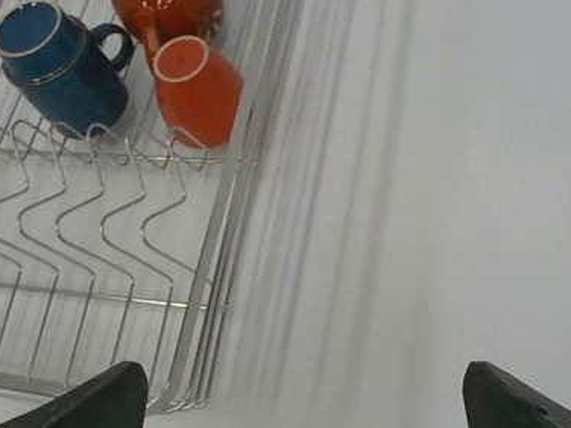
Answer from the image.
Tool tip moves 0.4 m along its heading. Still short of the dark blue mug @ x=53, y=59 afterwards? True or false?
False.

How far do the fingertips need to slide left or right to match up with the dark blue mug @ x=53, y=59, in m? Reply in plain English.
Roughly 0.170 m left for the dark blue mug @ x=53, y=59.

